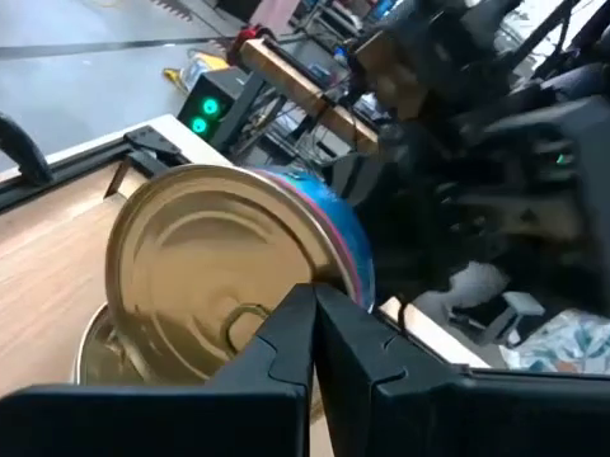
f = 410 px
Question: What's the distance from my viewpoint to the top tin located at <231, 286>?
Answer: I'd say 4.8 inches.

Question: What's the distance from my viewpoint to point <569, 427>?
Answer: I'd say 1.4 inches.

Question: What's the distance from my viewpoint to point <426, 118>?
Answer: I'd say 6.6 inches.

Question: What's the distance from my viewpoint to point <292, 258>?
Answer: I'd say 4.6 inches.

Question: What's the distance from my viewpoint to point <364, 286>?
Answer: I'd say 4.7 inches.

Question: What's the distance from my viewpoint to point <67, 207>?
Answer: I'd say 15.5 inches.

